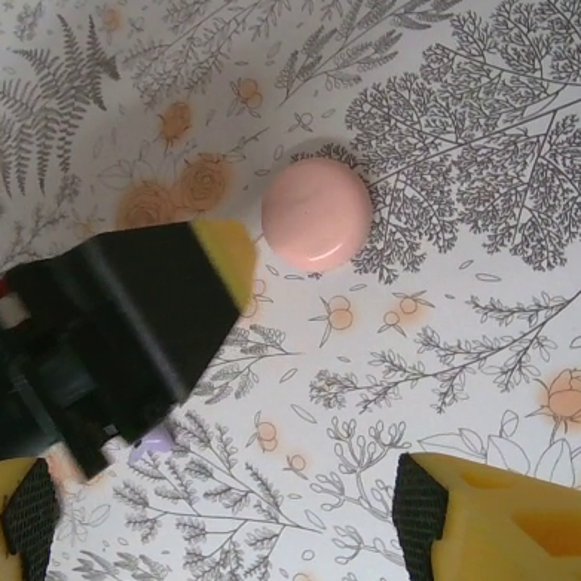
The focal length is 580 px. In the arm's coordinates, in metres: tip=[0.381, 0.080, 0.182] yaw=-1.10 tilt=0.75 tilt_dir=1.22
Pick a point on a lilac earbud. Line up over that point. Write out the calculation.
Lilac earbud: at (162, 443)
Going straight down, the gripper lands at: (444, 374)
Offset right in the picture ≈ -0.138 m
Offset up in the picture ≈ -0.041 m
Picture right, in the arm's axes = (cos(yaw), sin(yaw)) = (cos(-1.10), sin(-1.10)) = (0.454, -0.891)
Picture up, in the arm's axes = (-sin(yaw), cos(yaw)) = (0.891, 0.454)
Move = offset right · picture right + offset up · picture up = -0.138 · (0.454, -0.891) + (-0.041) · (0.891, 0.454) = (-0.099, 0.104) m
Goal = tip + move = (0.381, 0.080) + (-0.099, 0.104) = (0.282, 0.184) m
Distance to move = √((-0.099)² + 0.104²) = 0.144 m
Lined up already (within 0.02 m)? 0.144 ≥ 0.02, so no
